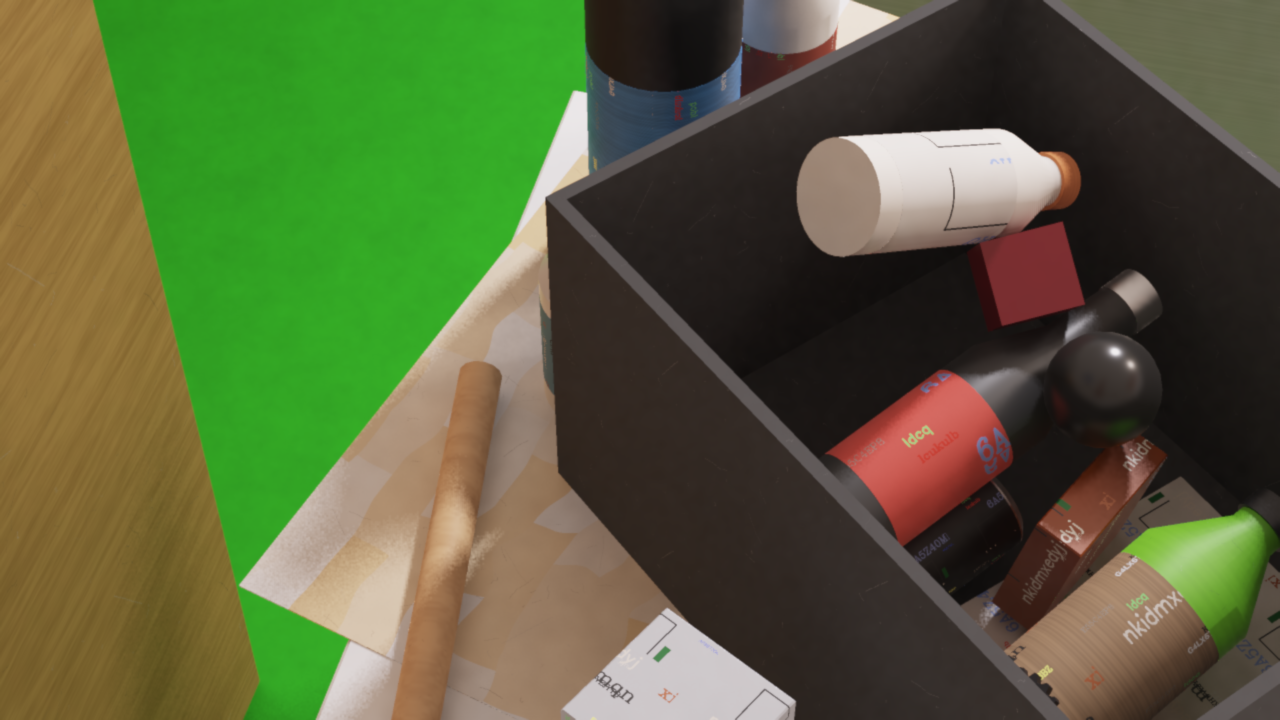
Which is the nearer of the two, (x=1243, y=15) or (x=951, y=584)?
(x=951, y=584)

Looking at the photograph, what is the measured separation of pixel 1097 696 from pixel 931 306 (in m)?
0.346

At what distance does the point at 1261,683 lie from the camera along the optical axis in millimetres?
901

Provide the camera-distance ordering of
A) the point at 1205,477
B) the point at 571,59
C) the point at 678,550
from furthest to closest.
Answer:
the point at 571,59 > the point at 1205,477 > the point at 678,550

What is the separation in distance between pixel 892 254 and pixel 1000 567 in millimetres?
204

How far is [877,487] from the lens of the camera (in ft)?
3.576

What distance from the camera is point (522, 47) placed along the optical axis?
2.771 meters

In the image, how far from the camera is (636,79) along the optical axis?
121.6 centimetres

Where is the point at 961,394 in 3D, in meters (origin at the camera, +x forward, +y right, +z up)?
(1.109, 0.160, -0.017)

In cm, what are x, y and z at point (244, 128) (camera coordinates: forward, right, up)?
(267.8, -47.5, 27.8)

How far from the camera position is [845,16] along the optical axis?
1492mm

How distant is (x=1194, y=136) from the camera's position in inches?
43.98

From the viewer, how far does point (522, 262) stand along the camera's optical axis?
4.424 feet

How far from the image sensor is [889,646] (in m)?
0.983

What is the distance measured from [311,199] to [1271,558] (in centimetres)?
160.1

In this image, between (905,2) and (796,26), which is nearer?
(796,26)

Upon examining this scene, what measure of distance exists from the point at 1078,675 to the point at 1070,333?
0.624 ft
